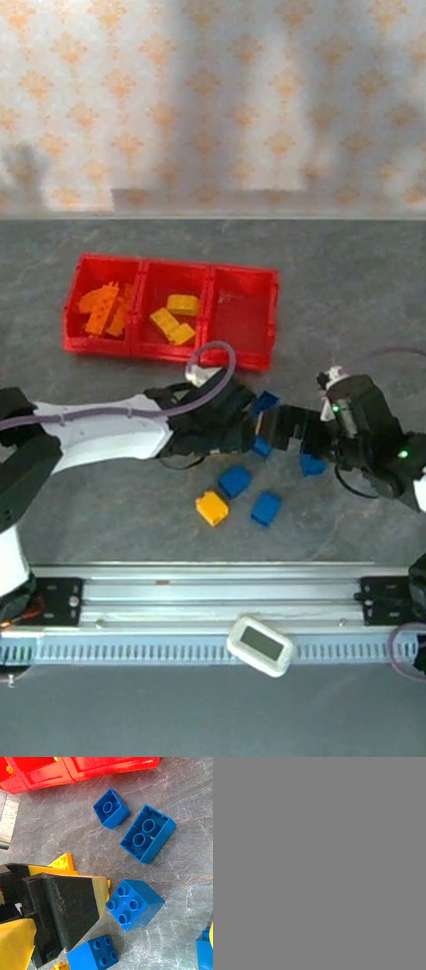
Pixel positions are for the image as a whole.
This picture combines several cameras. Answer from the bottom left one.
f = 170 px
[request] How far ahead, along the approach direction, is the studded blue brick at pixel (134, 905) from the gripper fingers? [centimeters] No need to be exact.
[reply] 4
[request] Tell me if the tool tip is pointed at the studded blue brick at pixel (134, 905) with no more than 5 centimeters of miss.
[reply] yes
